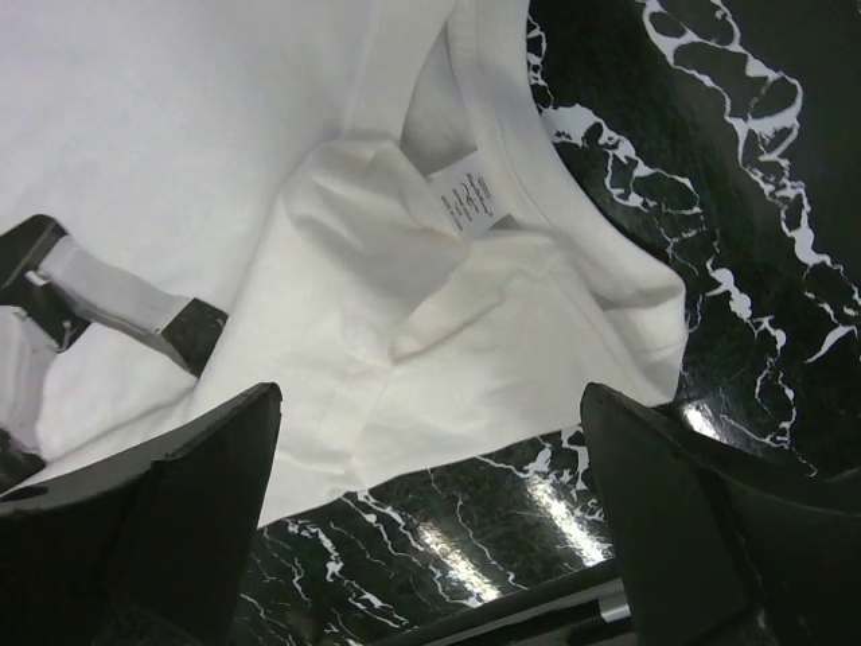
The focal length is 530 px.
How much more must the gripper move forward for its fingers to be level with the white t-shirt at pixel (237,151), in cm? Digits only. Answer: 12.3
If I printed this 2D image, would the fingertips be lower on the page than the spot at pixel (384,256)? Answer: yes
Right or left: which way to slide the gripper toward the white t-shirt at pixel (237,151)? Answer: left
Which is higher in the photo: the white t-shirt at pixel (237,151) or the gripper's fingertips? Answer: the white t-shirt at pixel (237,151)
